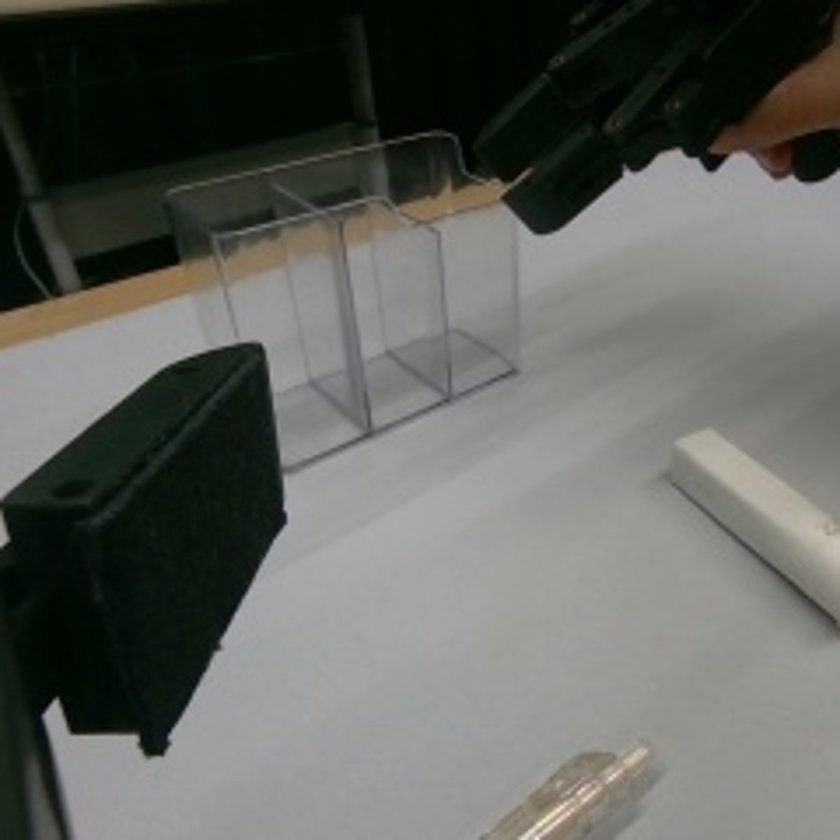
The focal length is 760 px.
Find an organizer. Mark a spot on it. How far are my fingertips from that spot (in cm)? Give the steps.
Where the fingertips would meet: at (558, 387), depth ≈ 10.8 cm
Organizer: at (348, 246), depth ≈ 28.0 cm
Forward = object depth − fingertip depth = 28.0 − 10.8 = 17.2 cm
Right of the fingertips ≈ -7.0 cm
Down from the fingertips ≈ -6.0 cm
Total distance = √(forward² + right² + down²) = √(17.2² + (-7.0)² + (-6.0)²) = 19.5 cm
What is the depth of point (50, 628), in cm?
6.7
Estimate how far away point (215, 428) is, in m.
0.08
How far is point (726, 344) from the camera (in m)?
0.39
